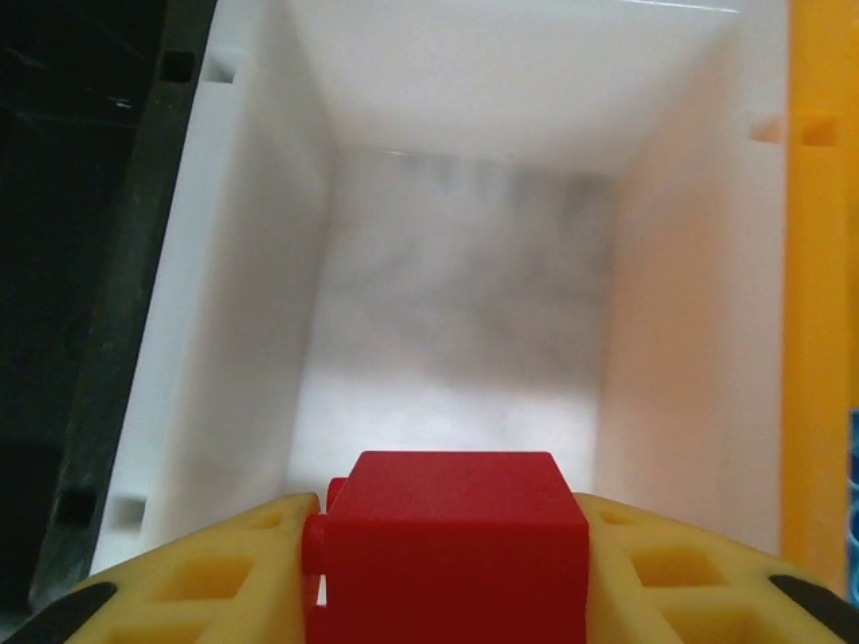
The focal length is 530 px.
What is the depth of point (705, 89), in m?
0.118
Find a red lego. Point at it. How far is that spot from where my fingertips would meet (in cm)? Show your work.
Where the fingertips would meet: pixel (440, 521), depth ≈ 9.3 cm
Red lego: pixel (436, 546), depth ≈ 7.3 cm
Forward = object depth − fingertip depth = 7.3 − 9.3 = -2.0 cm
Right of the fingertips ≈ -0.1 cm
Down from the fingertips ≈ -0.4 cm
Total distance = √(forward² + right² + down²) = √((-2.0)² + (-0.1)² + (-0.4)²) = 2.0 cm
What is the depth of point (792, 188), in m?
0.101
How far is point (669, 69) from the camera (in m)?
0.123
